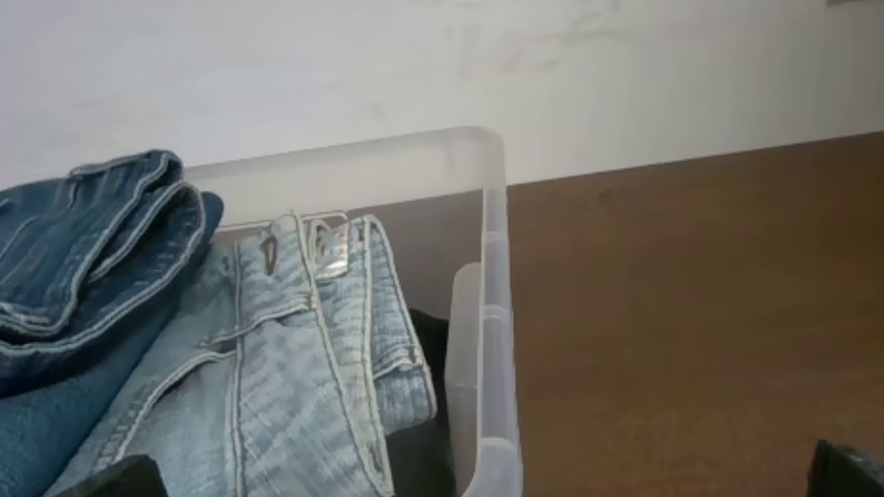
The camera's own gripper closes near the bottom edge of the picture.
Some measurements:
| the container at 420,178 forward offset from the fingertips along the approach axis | 28.7cm |
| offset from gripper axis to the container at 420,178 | Left 2.6cm, down 3.8cm |
